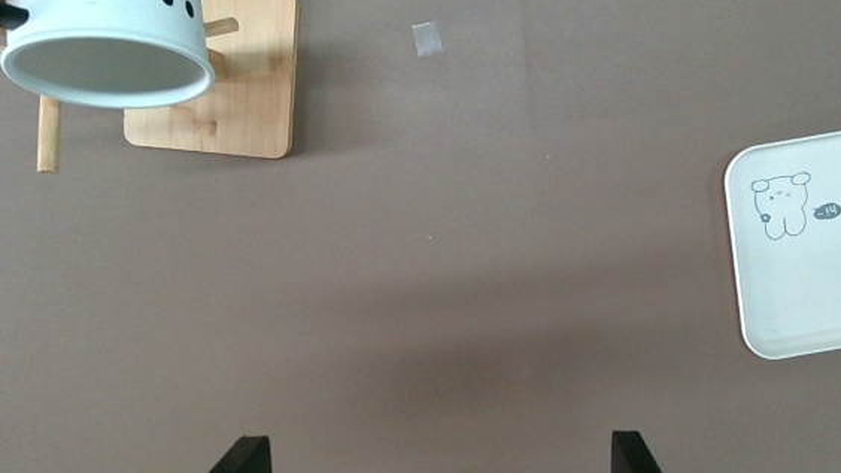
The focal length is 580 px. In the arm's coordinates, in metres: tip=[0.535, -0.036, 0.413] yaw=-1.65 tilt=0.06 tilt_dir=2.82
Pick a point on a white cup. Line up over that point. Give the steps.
White cup: pixel (111, 36)
Going straight down, the gripper lands at: (478, 229)
Error right in the picture ~ -0.164 m
Error up in the picture ~ 0.138 m
Picture right, in the arm's axes = (cos(yaw), sin(yaw)) = (cos(-1.65), sin(-1.65)) = (-0.079, -0.997)
Picture up, in the arm's axes = (-sin(yaw), cos(yaw)) = (0.997, -0.079)
Move = error right * picture right + error up * picture up = -0.164 * (-0.079, -0.997) + 0.138 * (0.997, -0.079) = (0.151, 0.153) m
Target = tip + move = (0.535, -0.036) + (0.151, 0.153) = (0.686, 0.117) m
Length of the move = sqrt(0.151**2 + 0.153**2) = 0.215 m
Lined up to begin with (within 0.02 m)? 0.215 >= 0.02, so no
